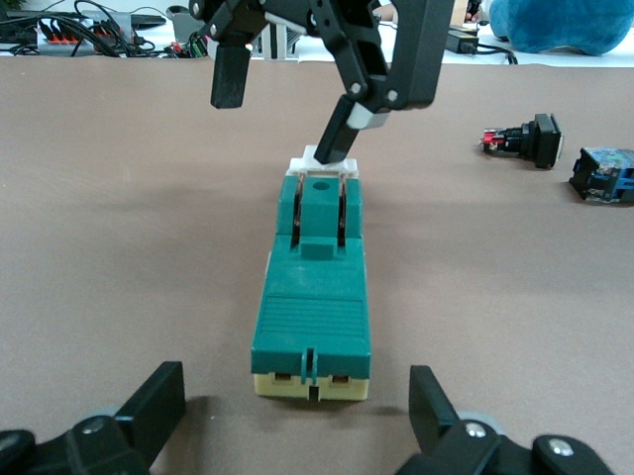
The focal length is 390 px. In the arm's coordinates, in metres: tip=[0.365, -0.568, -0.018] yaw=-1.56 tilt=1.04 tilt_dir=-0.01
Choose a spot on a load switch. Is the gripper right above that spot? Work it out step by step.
Load switch: pixel (314, 288)
Where the gripper would land: (296, 386)
Offset right in the picture ~ 0.008 m
Offset up in the picture ~ 0.021 m
Picture right, in the arm's axes = (cos(yaw), sin(yaw)) = (cos(-1.56), sin(-1.56)) = (0.011, -1.000)
Picture up, in the arm's axes = (-sin(yaw), cos(yaw)) = (1.000, 0.011)
Move = offset right * picture right + offset up * picture up = 0.008 * (0.011, -1.000) + 0.021 * (1.000, 0.011) = (0.021, -0.008) m
Target = tip + move = (0.365, -0.568) + (0.021, -0.008) = (0.386, -0.576) m
Distance to move = sqrt(0.021**2 + (-0.008)**2) = 0.022 m
Lined up (within 0.02 m)? 0.022 >= 0.02, so no
